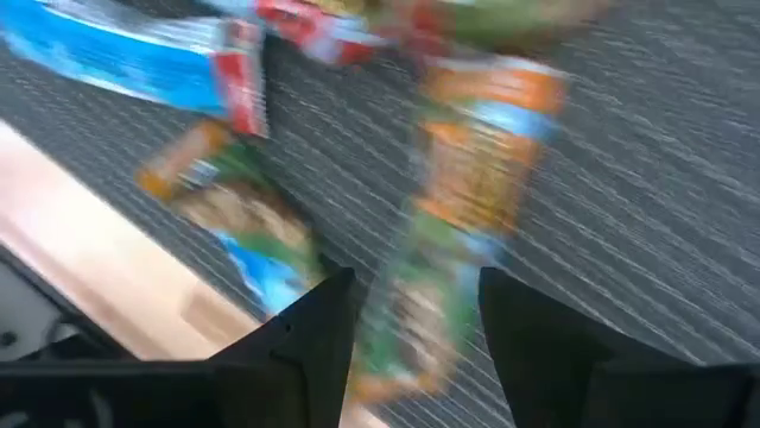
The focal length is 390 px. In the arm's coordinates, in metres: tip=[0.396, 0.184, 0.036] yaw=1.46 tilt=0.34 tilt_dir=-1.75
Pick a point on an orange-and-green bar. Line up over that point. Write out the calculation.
Orange-and-green bar: pixel (415, 321)
Where the gripper would land: (439, 246)
Offset right in the picture ≈ -0.008 m
Offset up in the picture ≈ -0.032 m
Picture right, in the arm's axes = (cos(yaw), sin(yaw)) = (cos(1.46), sin(1.46)) = (0.111, 0.994)
Picture up, in the arm's axes = (-sin(yaw), cos(yaw)) = (-0.994, 0.111)
Move = offset right × picture right + offset up × picture up = -0.008 × (0.111, 0.994) + (-0.032) × (-0.994, 0.111) = (0.031, -0.012) m
Target = tip + move = (0.396, 0.184) + (0.031, -0.012) = (0.427, 0.172) m
Distance to move = √(0.031² + (-0.012)²) = 0.033 m
Lined up to begin with (within 0.02 m)? 0.033 ≥ 0.02, so no
